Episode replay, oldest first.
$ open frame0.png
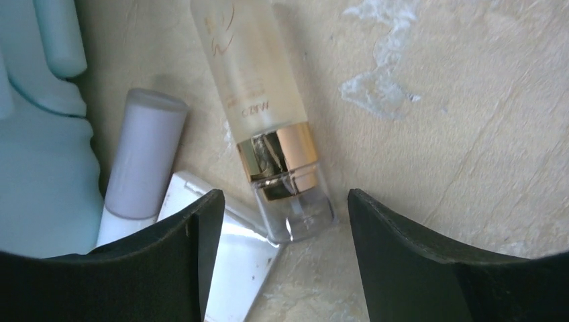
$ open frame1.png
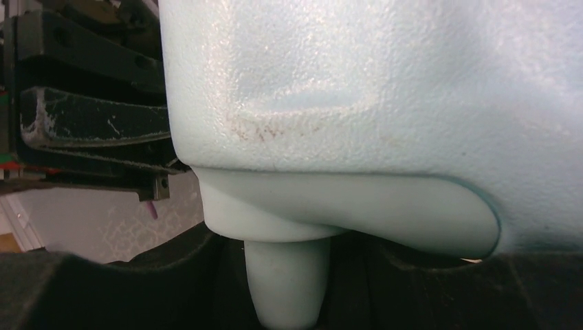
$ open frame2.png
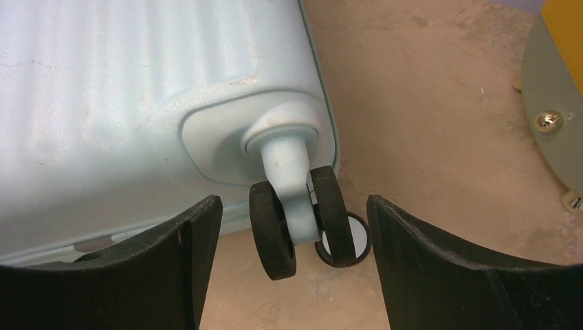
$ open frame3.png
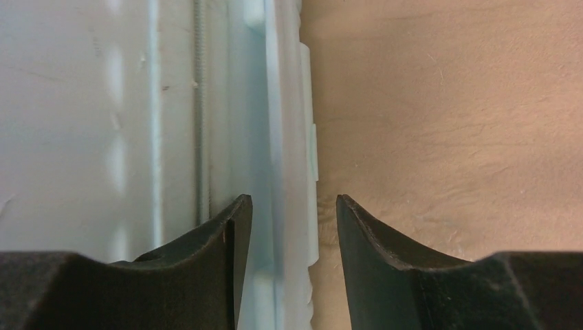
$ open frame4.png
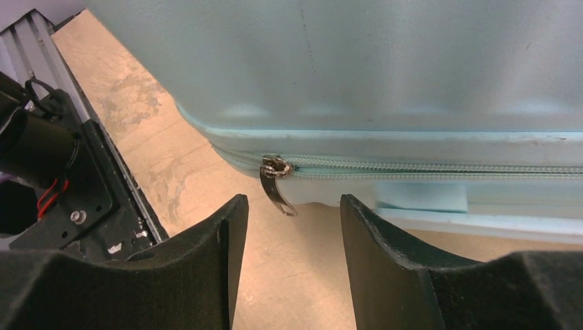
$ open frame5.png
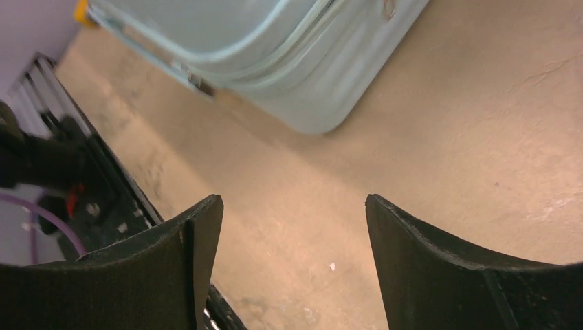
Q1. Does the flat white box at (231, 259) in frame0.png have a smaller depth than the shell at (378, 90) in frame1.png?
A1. No.

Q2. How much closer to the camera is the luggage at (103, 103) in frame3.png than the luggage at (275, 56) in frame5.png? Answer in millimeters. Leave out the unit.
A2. 60

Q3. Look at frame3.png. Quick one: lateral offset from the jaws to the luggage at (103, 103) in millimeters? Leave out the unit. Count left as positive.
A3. 58

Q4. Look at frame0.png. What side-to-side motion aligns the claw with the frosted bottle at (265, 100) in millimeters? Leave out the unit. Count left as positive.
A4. 9

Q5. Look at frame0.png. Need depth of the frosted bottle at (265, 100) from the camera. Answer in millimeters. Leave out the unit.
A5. 131

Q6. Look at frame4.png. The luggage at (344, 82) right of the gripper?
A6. Yes.

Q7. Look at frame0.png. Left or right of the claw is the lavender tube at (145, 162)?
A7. left

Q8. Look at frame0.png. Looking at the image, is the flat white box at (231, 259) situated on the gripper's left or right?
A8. left

